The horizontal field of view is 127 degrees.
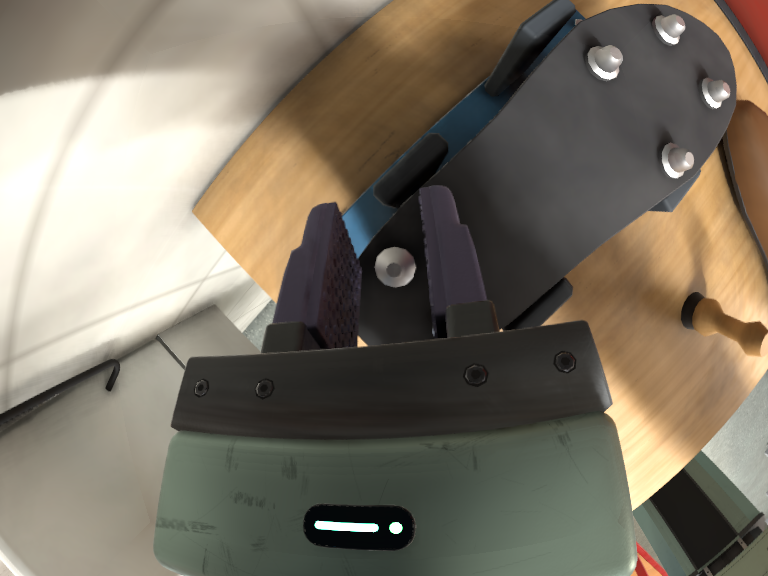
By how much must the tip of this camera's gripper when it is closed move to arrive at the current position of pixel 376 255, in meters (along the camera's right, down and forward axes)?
(-0.005, 0.007, 0.016)

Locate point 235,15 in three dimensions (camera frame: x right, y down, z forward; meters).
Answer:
(-0.076, -0.140, 0.127)

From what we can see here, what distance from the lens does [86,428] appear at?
0.775ft

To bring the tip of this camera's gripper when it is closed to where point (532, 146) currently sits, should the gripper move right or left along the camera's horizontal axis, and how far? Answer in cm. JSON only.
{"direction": "right", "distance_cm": 6.1}

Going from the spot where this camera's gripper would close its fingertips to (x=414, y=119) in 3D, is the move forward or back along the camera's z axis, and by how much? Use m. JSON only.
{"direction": "forward", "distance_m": 0.102}

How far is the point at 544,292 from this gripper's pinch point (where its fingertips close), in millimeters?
74

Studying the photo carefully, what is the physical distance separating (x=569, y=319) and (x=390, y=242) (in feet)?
0.63

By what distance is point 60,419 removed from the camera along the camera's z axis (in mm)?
215

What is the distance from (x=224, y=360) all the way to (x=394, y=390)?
42 millimetres

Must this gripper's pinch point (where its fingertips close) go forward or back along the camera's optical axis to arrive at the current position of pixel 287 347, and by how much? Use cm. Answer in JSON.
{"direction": "back", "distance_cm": 5.0}

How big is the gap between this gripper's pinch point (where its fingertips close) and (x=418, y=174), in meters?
0.03

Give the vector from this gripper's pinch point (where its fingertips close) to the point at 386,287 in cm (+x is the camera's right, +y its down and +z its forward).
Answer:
(0.0, 2.1, 1.9)

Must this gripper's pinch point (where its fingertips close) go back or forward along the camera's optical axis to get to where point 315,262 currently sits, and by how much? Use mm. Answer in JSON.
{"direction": "back", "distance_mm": 30}

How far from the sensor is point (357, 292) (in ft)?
0.43

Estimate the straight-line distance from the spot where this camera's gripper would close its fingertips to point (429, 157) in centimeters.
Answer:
4.0

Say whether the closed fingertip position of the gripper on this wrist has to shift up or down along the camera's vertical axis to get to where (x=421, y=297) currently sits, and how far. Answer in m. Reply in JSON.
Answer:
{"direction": "down", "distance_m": 0.025}

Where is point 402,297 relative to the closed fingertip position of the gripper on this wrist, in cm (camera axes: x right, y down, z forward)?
(0.7, 2.5, 1.9)

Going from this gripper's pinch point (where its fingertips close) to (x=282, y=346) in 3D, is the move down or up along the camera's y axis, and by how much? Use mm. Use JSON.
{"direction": "down", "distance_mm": 35}

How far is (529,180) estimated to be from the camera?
0.13m

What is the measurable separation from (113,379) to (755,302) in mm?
733
